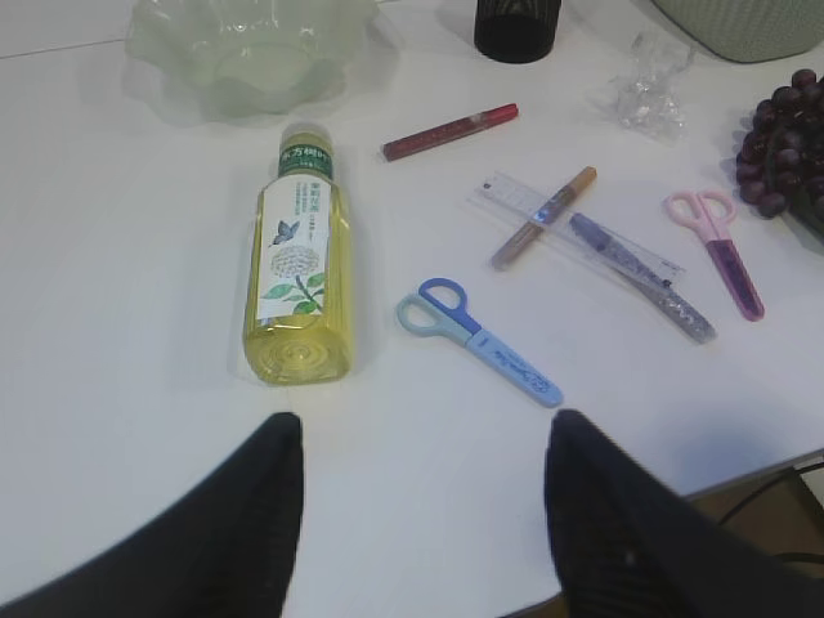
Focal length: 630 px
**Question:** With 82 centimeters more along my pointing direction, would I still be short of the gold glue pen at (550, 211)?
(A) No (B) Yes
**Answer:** A

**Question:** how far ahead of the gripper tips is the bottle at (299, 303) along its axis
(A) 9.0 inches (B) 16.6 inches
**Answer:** A

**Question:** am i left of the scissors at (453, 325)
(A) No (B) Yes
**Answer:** B

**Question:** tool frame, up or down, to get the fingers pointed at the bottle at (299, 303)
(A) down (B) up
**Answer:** A

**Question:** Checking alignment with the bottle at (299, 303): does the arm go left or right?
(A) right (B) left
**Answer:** B

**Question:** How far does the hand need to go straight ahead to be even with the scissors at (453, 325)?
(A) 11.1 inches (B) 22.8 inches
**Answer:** A

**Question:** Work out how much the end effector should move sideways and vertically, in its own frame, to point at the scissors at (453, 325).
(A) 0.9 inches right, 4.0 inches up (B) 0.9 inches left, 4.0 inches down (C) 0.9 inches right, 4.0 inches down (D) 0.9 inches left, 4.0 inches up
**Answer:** C

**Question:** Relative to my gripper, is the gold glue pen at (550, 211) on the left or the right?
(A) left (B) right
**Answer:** B

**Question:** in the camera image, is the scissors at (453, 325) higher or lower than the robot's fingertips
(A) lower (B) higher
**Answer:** B

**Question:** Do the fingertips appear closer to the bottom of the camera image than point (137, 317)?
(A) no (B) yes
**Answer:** B

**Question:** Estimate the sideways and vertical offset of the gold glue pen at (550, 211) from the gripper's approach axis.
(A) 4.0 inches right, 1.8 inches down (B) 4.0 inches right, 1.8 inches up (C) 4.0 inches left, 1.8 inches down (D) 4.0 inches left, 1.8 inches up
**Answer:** A

